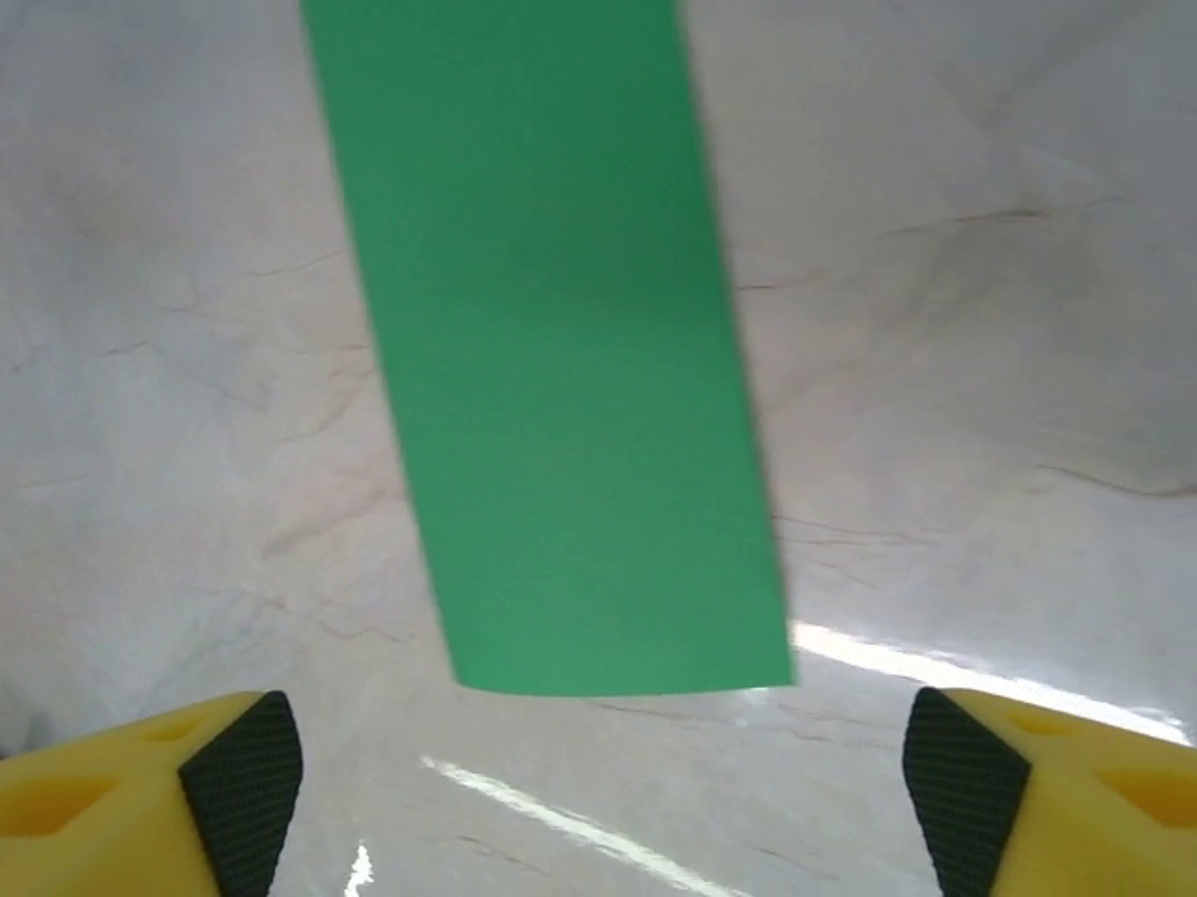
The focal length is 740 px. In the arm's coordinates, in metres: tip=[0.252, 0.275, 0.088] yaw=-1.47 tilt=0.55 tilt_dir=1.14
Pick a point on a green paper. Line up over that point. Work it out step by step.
Green paper: pixel (517, 144)
Where the gripper would land: (766, 551)
Gap right in the picture ~ -0.060 m
Gap up in the picture ~ 0.090 m
Picture right, in the arm's axes = (cos(yaw), sin(yaw)) = (cos(-1.47), sin(-1.47)) = (0.101, -0.995)
Picture up, in the arm's axes = (-sin(yaw), cos(yaw)) = (0.995, 0.101)
Move = gap right * picture right + gap up * picture up = -0.060 * (0.101, -0.995) + 0.090 * (0.995, 0.101) = (0.083, 0.069) m
New position = tip + move = (0.252, 0.275) + (0.083, 0.069) = (0.335, 0.344) m
Distance to move = sqrt(0.083**2 + 0.069**2) = 0.108 m
Lined up already (within 0.02 m)? 0.108 >= 0.02, so no
